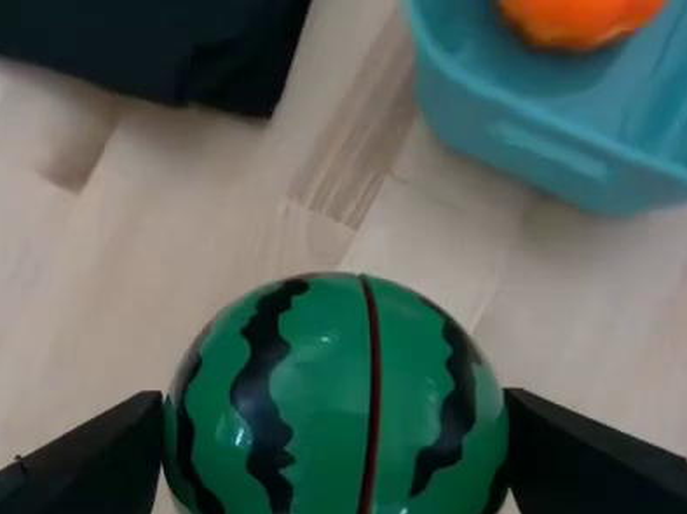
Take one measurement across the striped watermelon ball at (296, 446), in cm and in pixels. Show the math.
Real size: about 5.5 cm
Endpoints: (164, 446), (508, 446)
Size in the image = 508 - 164 = 344 px
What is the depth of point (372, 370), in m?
0.082
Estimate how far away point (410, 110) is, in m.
0.186
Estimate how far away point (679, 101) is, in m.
0.171
